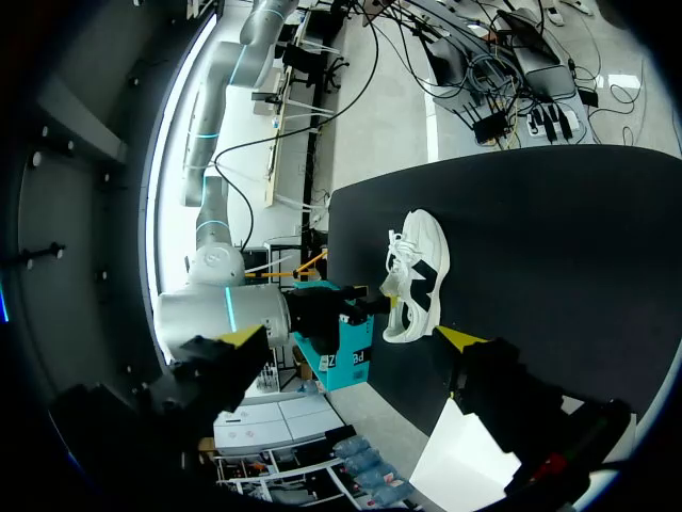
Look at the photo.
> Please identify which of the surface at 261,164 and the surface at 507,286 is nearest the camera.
surface at 507,286
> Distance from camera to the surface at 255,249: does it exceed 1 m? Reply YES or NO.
YES
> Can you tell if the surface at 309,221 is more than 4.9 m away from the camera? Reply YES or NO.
NO
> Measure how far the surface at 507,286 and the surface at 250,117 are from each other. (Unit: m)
3.86
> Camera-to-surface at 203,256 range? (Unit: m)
0.30
